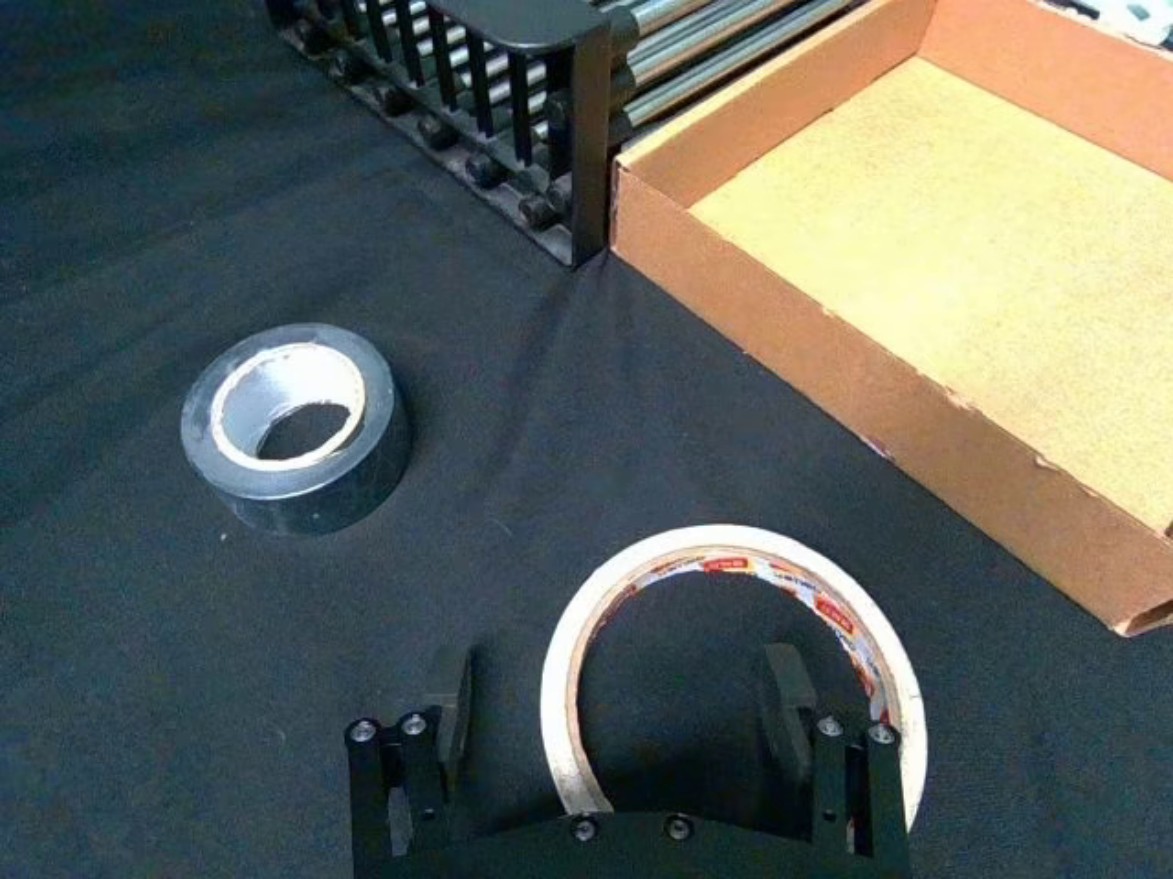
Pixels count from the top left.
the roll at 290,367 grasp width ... 5.5 cm
